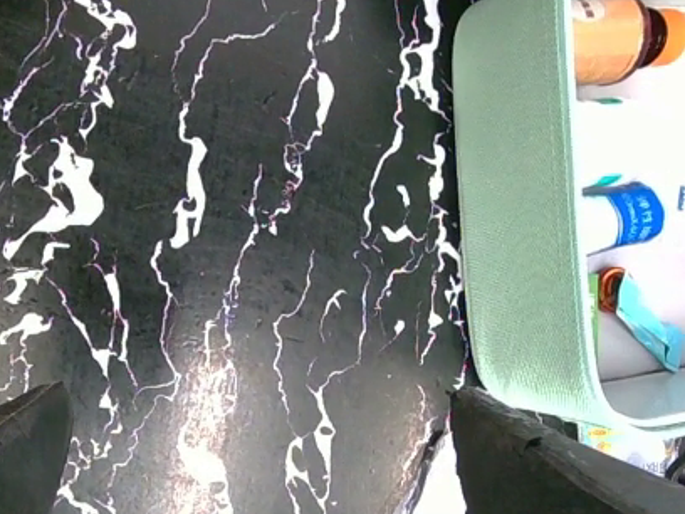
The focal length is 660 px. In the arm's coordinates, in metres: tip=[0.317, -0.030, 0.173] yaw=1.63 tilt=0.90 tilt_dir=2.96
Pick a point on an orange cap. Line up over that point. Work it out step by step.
Orange cap: at (677, 26)
Where the gripper would land: (157, 353)
Error right in the picture: about 0.256 m
Error up in the picture: about 0.171 m
Picture right, in the arm's axes = (cos(yaw), sin(yaw)) = (cos(1.63), sin(1.63)) = (-0.059, 0.998)
Picture up, in the arm's axes = (-sin(yaw), cos(yaw)) = (-0.998, -0.059)
Move = error right * picture right + error up * picture up = 0.256 * (-0.059, 0.998) + 0.171 * (-0.998, -0.059) = (-0.186, 0.245) m
Target = tip + move = (0.317, -0.030) + (-0.186, 0.245) = (0.131, 0.215) m
Length of the move = sqrt((-0.186)^2 + 0.245^2) = 0.308 m
Lined up before the move (within 0.02 m)? 0.308 >= 0.02, so no
